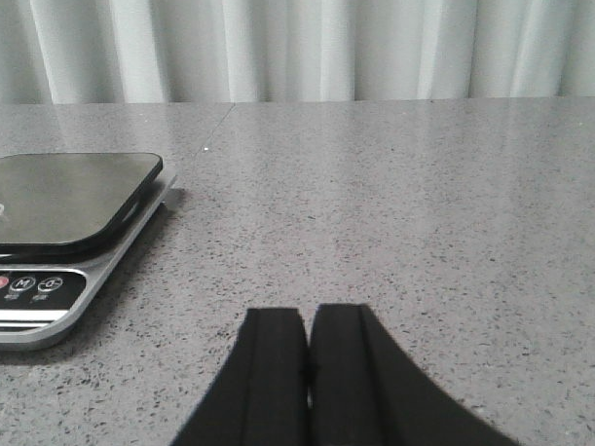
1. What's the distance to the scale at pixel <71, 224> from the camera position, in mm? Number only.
281
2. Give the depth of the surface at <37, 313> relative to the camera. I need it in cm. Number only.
23.0
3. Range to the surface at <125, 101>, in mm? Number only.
717
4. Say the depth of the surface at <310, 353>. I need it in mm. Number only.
96
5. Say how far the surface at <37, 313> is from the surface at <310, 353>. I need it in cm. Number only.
18.5
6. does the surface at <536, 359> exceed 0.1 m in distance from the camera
yep
